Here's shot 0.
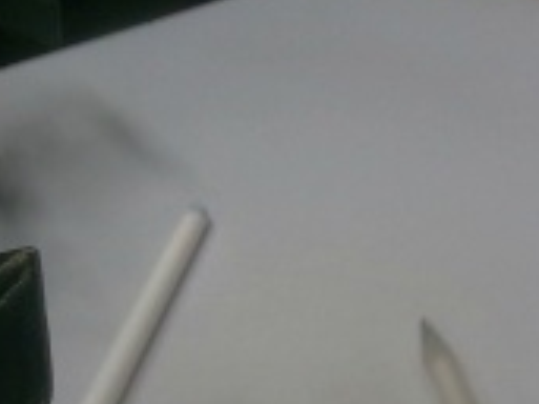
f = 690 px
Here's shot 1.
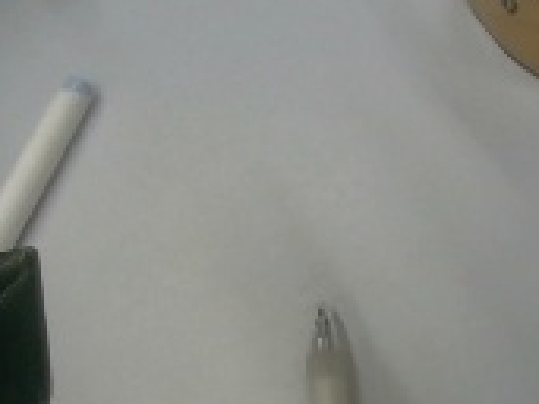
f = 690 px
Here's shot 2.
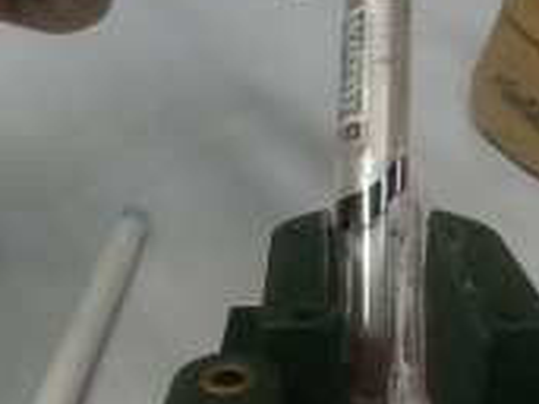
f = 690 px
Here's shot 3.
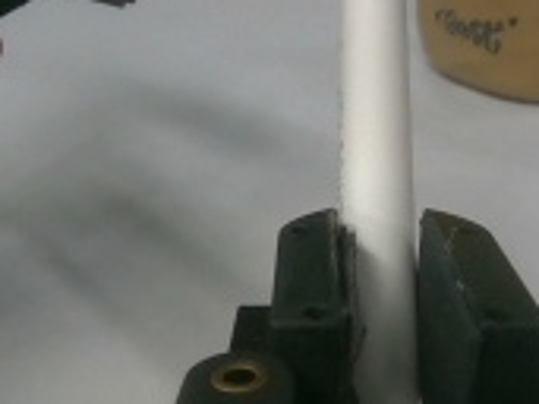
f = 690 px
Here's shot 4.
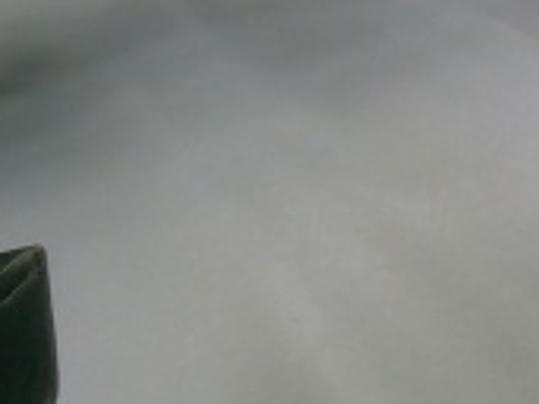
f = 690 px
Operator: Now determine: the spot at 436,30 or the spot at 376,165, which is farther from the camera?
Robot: the spot at 436,30
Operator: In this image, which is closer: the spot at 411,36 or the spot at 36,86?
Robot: the spot at 411,36
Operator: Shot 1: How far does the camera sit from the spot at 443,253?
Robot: 21.4 centimeters
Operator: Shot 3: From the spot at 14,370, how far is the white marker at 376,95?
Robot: 19.6 centimeters
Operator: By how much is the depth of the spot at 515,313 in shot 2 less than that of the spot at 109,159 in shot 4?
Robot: 22.2 centimeters
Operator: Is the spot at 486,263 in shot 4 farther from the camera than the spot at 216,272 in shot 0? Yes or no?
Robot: no
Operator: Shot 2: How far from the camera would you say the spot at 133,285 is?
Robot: 25.4 centimeters
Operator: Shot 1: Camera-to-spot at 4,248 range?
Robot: 24.1 centimeters
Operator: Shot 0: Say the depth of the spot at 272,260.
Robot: 32.1 centimeters
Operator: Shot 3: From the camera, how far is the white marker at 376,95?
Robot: 9.9 centimeters
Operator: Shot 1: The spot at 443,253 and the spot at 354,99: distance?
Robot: 6.9 centimeters
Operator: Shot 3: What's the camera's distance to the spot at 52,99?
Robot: 38.8 centimeters
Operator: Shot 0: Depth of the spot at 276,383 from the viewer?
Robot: 26.2 centimeters
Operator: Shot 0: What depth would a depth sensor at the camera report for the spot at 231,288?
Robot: 30.9 centimeters
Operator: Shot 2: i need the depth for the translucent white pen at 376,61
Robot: 9.9 centimeters
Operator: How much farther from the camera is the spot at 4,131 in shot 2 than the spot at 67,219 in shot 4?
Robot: 5.2 centimeters
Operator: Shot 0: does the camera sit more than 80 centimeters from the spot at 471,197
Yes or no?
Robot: no
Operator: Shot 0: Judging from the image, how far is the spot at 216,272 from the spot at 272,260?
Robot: 2.7 centimeters
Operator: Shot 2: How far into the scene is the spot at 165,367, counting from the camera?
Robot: 22.7 centimeters
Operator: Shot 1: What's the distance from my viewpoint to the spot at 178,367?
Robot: 21.3 centimeters
